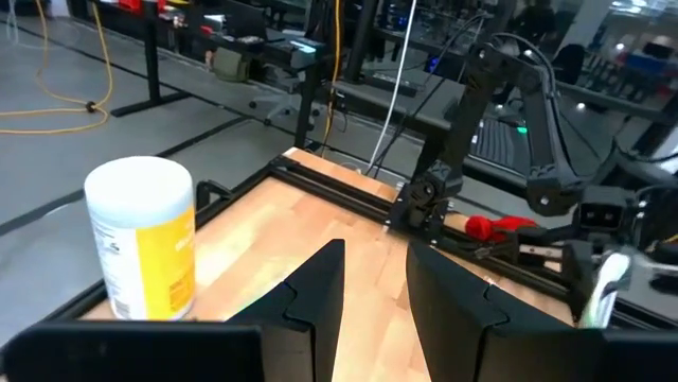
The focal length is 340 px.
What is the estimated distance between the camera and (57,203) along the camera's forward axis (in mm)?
1802

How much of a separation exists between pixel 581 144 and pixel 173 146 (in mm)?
3596

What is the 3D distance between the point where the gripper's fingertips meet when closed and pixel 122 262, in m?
0.385

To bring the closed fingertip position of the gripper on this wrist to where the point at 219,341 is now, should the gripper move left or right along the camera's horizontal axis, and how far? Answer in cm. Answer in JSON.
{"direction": "left", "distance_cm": 2.3}

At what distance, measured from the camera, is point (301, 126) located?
2.497 m

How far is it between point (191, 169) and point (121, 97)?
133.9 cm

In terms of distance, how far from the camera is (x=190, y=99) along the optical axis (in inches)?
127.02

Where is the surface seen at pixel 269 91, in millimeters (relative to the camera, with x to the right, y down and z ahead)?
(-790, -1116, 3724)

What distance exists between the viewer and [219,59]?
365.3cm

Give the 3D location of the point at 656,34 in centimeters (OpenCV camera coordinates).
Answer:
(261.6, -133.2, 283.5)

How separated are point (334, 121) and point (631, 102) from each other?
2713 mm

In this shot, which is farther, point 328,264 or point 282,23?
point 282,23

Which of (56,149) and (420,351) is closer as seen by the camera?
(420,351)

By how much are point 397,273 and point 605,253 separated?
341mm

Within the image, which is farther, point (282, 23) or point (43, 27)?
point (43, 27)

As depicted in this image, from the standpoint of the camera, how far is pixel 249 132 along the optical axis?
290.1cm

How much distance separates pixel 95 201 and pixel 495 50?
0.582 m

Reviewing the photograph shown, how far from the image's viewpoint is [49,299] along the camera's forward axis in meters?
1.378

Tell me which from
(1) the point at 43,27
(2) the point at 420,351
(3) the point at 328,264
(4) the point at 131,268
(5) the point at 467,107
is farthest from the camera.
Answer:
(1) the point at 43,27

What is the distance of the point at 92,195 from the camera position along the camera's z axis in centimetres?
35.1

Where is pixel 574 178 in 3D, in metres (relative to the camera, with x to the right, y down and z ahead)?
(0.345, -0.023, 0.505)

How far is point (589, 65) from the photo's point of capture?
3084 millimetres

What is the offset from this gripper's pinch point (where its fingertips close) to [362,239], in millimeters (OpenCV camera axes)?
(33, 75, 616)

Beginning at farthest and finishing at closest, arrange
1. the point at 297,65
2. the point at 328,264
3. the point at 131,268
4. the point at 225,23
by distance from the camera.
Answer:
the point at 225,23 > the point at 297,65 > the point at 131,268 > the point at 328,264

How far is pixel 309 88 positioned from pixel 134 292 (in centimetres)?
211.6

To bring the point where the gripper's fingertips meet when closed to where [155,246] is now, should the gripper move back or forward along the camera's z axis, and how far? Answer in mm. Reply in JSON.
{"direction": "forward", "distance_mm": 276}

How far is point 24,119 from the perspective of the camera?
2.371 metres
